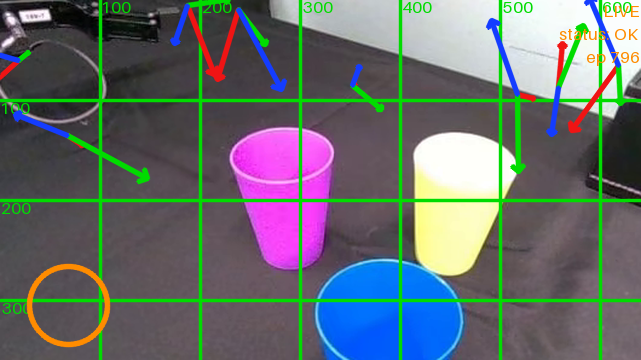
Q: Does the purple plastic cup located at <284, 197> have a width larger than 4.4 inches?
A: no
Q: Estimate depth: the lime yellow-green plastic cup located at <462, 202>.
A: That's 11.0 inches.
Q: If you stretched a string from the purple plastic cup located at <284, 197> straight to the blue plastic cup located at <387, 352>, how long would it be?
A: I get 4.2 inches.
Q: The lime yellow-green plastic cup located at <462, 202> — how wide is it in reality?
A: Close to 2.2 inches.
